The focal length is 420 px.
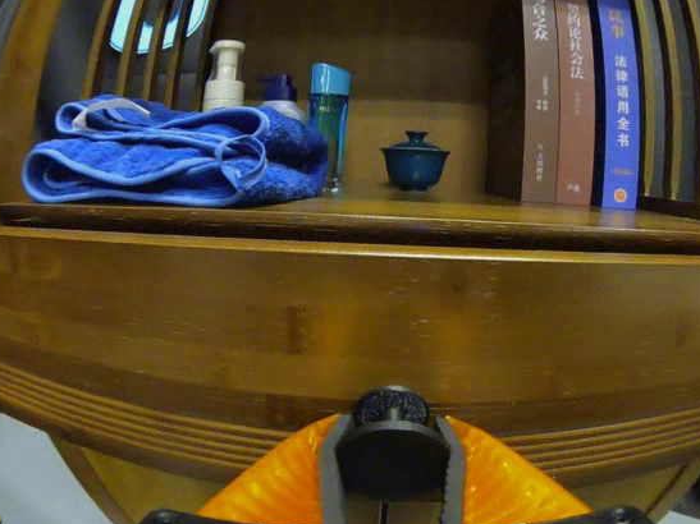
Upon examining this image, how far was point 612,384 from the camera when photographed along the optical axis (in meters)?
0.149

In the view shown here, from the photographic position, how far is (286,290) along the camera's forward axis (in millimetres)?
149

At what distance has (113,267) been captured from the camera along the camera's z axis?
0.154 metres

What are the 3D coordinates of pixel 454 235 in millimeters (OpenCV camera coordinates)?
(45, -13, 177)

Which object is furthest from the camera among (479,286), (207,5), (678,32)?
(207,5)

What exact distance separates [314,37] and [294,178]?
354 millimetres

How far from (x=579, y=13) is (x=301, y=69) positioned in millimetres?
347

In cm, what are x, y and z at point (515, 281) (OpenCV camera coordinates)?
(5.8, 0.8, 14.1)

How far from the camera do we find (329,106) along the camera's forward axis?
373 mm

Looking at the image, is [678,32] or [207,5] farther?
[207,5]

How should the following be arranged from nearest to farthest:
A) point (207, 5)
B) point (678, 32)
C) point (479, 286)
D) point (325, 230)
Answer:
point (479, 286) → point (325, 230) → point (678, 32) → point (207, 5)

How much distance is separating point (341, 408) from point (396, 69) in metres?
0.481

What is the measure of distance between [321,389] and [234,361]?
0.037m

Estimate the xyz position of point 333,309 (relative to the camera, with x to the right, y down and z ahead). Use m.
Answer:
(-0.006, 0.020, 0.150)

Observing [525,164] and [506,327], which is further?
[525,164]

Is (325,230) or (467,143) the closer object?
(325,230)

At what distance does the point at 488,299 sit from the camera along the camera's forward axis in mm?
144

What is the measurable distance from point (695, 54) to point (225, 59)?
1.501 ft

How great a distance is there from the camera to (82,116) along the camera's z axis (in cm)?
21.3

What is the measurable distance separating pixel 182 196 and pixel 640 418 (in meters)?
0.262

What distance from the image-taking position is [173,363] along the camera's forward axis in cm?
16.2

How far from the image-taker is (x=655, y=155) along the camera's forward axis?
1.051 ft

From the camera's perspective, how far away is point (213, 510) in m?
0.084
